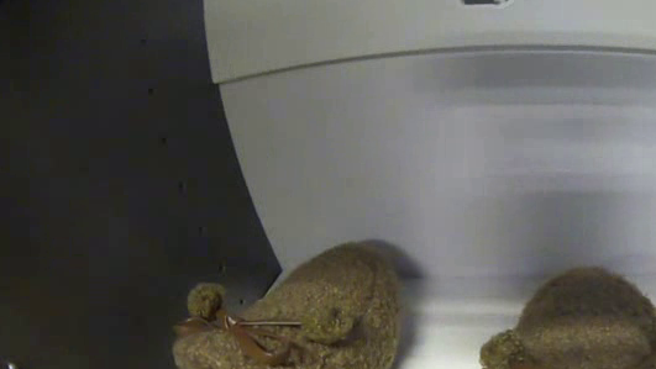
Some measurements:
Input: Along the viewing direction, how far away is pixel x=189, y=175?
Output: about 22.9 cm
Input: From where this photo was taken, how far away is the shoe cabinet at x=517, y=170?
Output: about 18.8 cm
Input: Is pixel x=430, y=115 more distant from the camera than 40 cm? Yes or no?
Output: no
Input: How far from the camera would you say pixel x=478, y=25 is?
Output: about 16.6 cm
